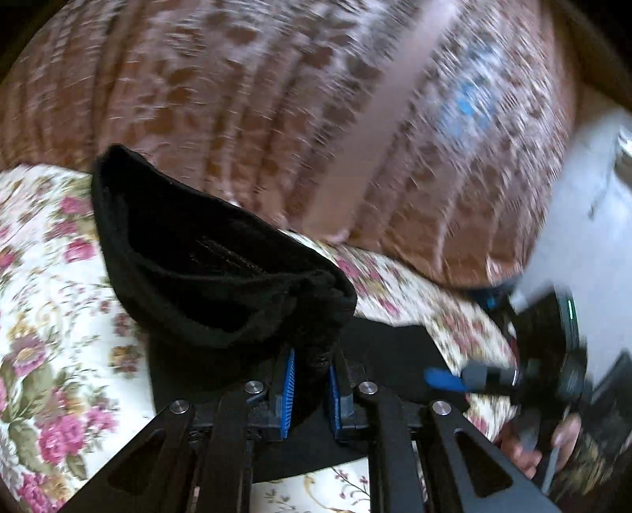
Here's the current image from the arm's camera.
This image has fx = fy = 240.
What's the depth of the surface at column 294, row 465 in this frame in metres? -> Roughly 0.164 m.
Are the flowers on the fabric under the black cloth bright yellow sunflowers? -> No, the flowers are mainly pink, with green leaves.
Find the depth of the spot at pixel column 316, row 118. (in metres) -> Roughly 0.397 m.
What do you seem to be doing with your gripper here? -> I seem to be handling or folding a piece of black cloth on a floral-covered surface.
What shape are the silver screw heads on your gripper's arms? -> They are round.
